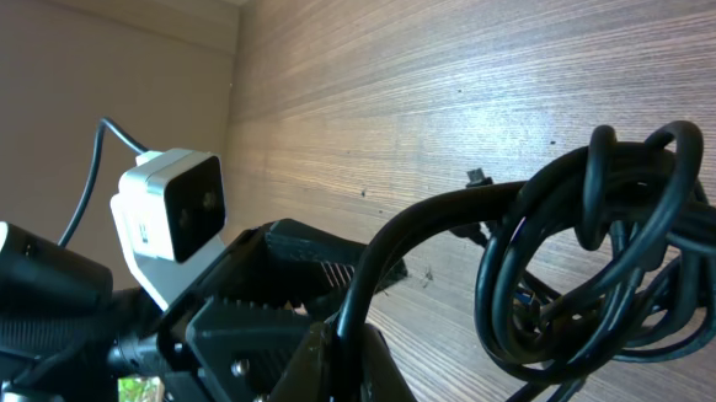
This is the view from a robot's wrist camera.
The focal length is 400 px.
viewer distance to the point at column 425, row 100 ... 41.4 centimetres
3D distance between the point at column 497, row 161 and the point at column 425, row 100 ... 11.3 centimetres
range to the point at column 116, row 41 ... 79.3 centimetres
